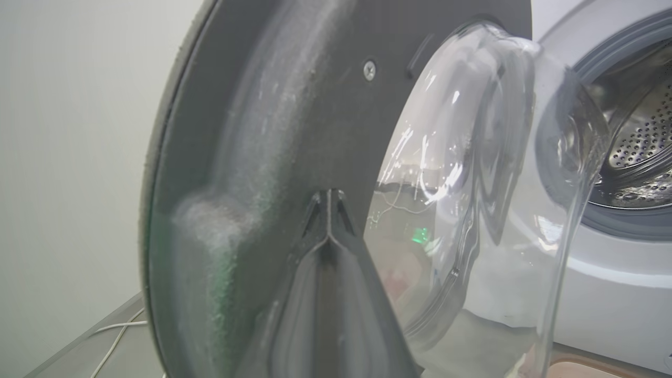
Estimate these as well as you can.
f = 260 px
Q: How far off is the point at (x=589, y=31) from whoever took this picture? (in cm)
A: Somewhere near 32.8 cm.
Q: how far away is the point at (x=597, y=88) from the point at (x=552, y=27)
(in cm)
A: My estimate is 11.0 cm.
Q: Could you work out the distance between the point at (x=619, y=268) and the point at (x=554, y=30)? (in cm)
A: About 41.8 cm.
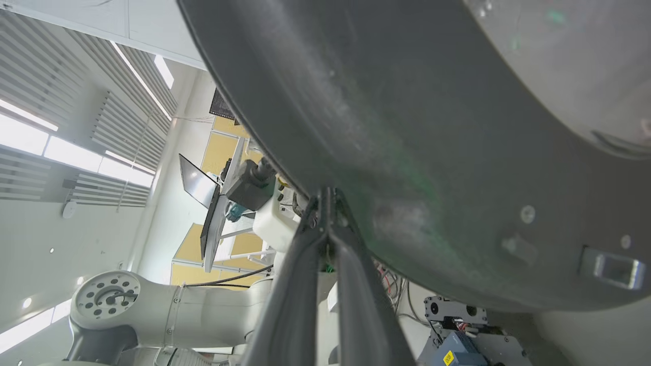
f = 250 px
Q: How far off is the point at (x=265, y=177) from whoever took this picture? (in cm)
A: Somewhere near 22.6 cm.
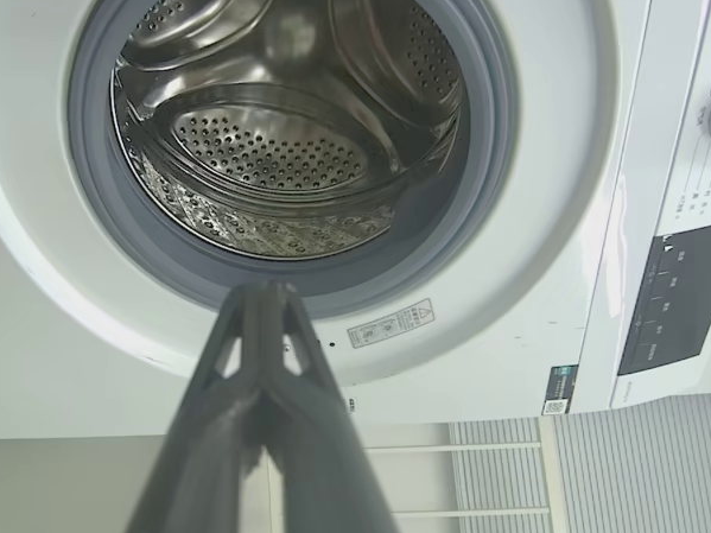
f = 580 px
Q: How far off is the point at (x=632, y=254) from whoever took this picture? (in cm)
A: Somewhere near 51.2 cm.
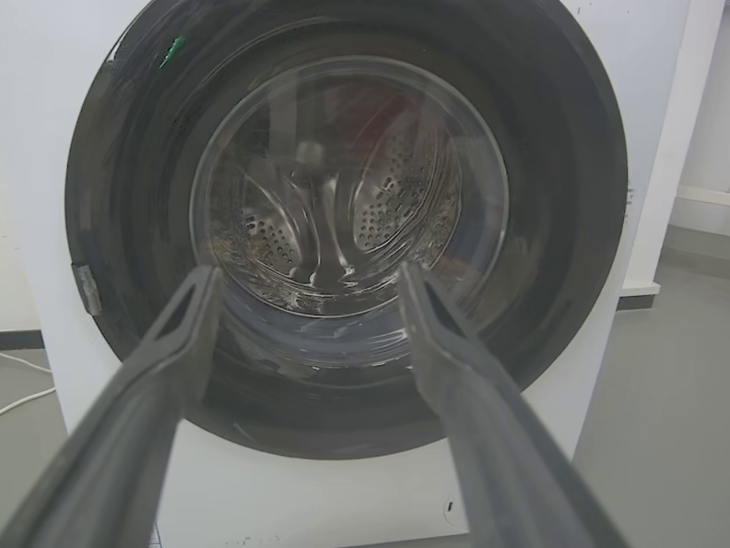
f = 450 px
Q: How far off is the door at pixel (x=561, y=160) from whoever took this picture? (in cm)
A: Somewhere near 41.3 cm.
